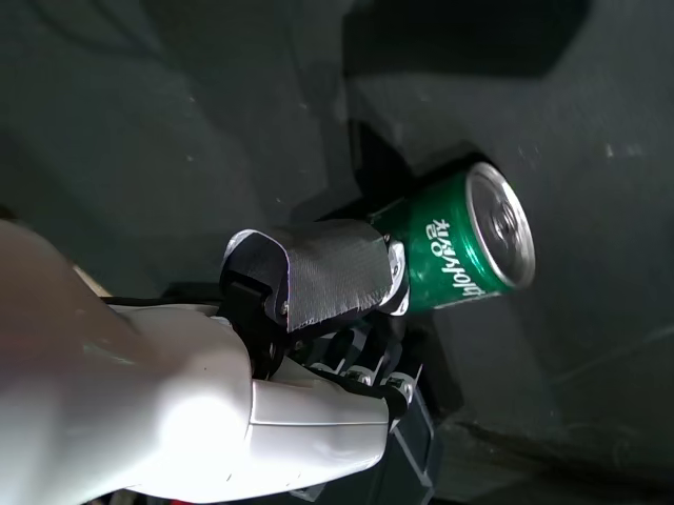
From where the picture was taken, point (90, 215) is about 30.3cm away.
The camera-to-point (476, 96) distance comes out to 15.3cm.
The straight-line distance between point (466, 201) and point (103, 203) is 25.1cm.
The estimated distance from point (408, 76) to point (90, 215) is 26.0cm.
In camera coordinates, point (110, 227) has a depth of 30.6cm.
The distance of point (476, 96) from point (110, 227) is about 27.2cm.
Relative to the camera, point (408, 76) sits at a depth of 15.6cm.
